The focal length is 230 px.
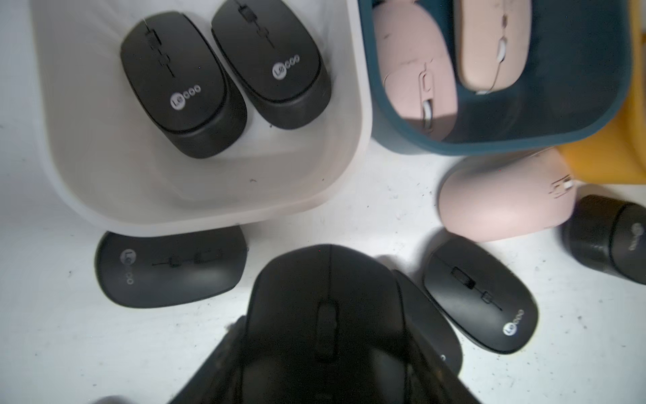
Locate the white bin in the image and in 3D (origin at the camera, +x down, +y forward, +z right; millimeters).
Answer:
(364, 104), at (-46, 120, 23)

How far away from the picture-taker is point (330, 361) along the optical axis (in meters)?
0.07

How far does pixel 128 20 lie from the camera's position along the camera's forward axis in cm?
16.3

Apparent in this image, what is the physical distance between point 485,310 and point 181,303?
0.706 ft

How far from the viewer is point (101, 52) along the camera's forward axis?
139 mm

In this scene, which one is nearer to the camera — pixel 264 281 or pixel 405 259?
pixel 264 281

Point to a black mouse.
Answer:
(325, 279)

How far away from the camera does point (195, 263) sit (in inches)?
5.93

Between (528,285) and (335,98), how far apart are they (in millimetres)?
225

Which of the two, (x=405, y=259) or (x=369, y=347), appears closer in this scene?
(x=369, y=347)

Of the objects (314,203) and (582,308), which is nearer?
(314,203)

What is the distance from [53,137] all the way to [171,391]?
177 mm

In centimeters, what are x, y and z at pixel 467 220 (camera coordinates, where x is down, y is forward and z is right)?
(1.7, 17.4, 11.3)

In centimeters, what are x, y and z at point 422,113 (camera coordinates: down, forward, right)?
(-5.5, 15.8, 7.1)

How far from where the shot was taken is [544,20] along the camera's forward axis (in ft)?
0.58

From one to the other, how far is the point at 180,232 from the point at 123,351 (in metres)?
0.13

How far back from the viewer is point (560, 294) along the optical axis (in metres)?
0.20

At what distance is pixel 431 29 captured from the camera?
0.512ft

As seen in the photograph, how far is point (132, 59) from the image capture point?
149 mm
